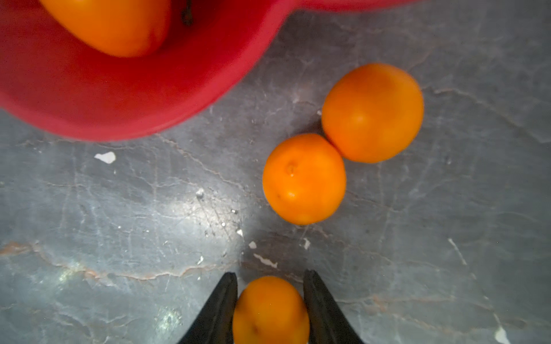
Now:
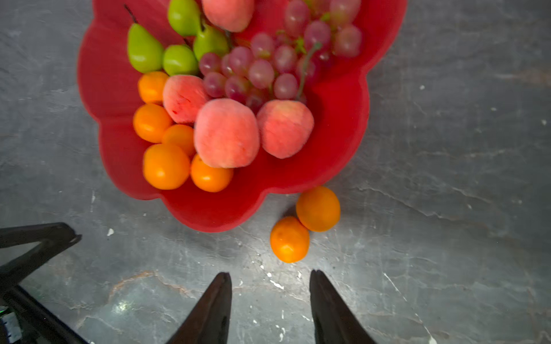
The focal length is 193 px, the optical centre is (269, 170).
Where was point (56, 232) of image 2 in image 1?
moved
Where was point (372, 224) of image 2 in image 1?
[446, 156]
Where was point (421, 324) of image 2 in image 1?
[491, 310]
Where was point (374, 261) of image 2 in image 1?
[436, 220]
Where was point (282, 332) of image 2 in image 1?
hidden
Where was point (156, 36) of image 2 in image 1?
out of view
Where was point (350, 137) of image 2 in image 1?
out of view
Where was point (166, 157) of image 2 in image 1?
out of view
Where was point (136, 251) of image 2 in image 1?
out of view
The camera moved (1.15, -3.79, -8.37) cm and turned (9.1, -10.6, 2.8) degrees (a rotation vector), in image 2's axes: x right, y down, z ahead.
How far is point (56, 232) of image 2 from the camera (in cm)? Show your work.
In image 1: it moved, so can't triangulate
Depth ≈ 12.6 cm
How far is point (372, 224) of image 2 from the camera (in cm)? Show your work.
In image 1: (446, 156)
Lens distortion: small
Without the rotation = (446, 156) rotated by (-9.1, 10.6, -2.8) degrees = (525, 176)
Parallax in x = 525 - 372 = 153 px
Pixels from centre = 525 - 269 = 256 px
Depth = (focal length * move right - pixels from centre * move ahead) / parallax = (193 * 1.15 - 256 * (-8.37)) / 153 = (221.95 - (-2142.72)) / 153 = 2364.67 / 153 = 15.5 cm
